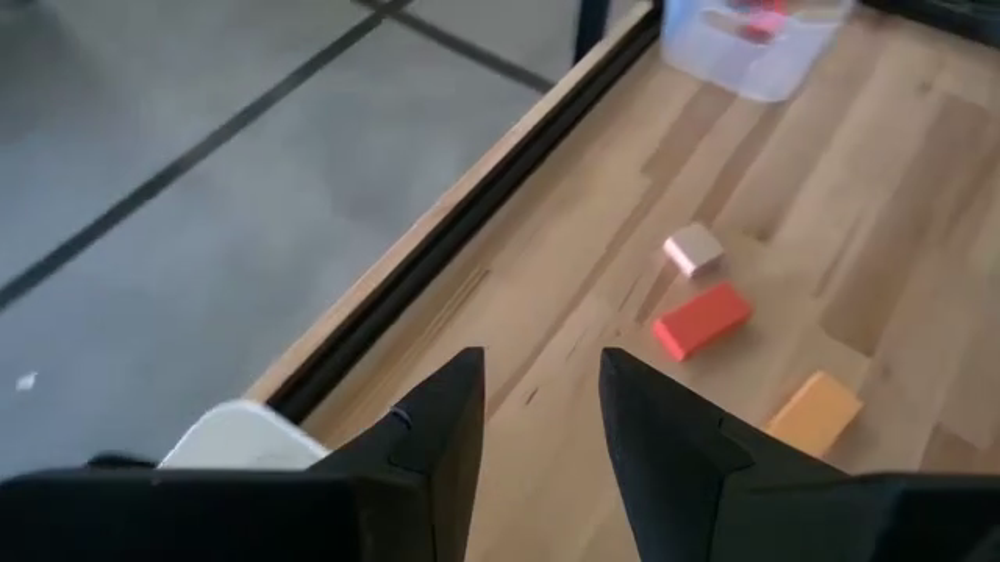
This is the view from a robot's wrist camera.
**Can you tell me whether the tan cube at (692,250) is more than 10 centimeters from the gripper's fingertips in a straight line? True or false?**
True.

**Looking at the picture, are the fingertips to the right or to the left of the red bar at (700,320)?**
Left.

